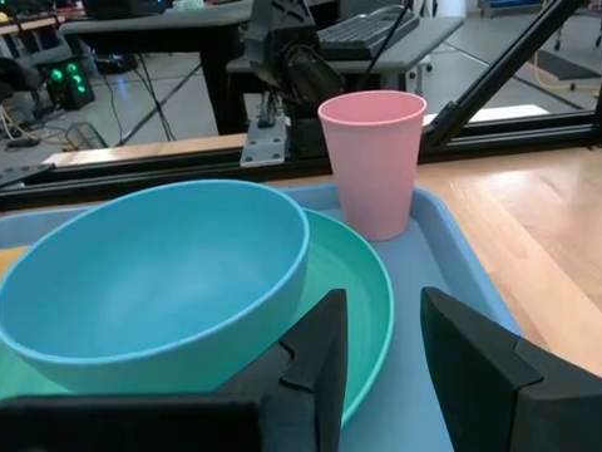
If the hand sits mid-frame, which side of it, left or right, has less room to spare because of the blue bowl at x=147, y=299?
left
Which edge of the photo, right or left, is the blue bowl at x=147, y=299 farther from?
right
